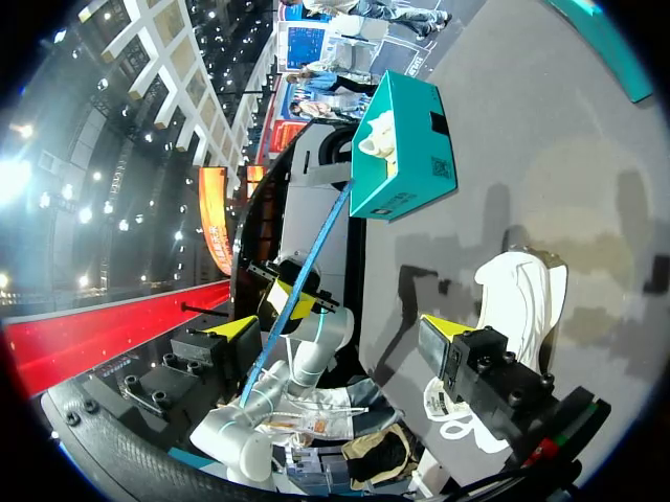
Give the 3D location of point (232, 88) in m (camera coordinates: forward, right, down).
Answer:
(5.588, -3.623, -5.177)

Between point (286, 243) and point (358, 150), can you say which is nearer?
point (358, 150)

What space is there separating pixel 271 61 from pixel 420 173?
9.069 meters

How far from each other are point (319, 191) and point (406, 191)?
2339mm

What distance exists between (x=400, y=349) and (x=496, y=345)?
1.980ft

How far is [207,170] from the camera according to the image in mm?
5634

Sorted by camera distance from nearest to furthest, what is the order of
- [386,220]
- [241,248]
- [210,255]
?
[386,220] → [241,248] → [210,255]

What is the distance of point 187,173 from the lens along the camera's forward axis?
5302mm

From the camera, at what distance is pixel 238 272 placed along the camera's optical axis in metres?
2.479

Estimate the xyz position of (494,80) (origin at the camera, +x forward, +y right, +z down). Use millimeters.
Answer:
(245, 279, -290)

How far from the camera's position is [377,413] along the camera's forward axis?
3.626 ft

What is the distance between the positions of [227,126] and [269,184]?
5382 millimetres

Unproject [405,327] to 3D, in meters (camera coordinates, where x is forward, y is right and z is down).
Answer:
(0.569, 0.184, 0.244)

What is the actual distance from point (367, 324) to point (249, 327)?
0.872 m

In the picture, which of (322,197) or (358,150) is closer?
(358,150)

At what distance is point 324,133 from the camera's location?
9.203ft

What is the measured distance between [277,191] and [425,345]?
2742 mm

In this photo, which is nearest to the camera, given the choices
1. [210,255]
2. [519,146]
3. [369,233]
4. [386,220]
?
[519,146]

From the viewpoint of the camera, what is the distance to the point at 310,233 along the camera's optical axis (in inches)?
103.75

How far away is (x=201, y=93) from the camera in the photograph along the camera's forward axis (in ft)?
15.771

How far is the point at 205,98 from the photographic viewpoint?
505.1 cm

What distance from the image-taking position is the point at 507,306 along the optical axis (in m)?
0.176
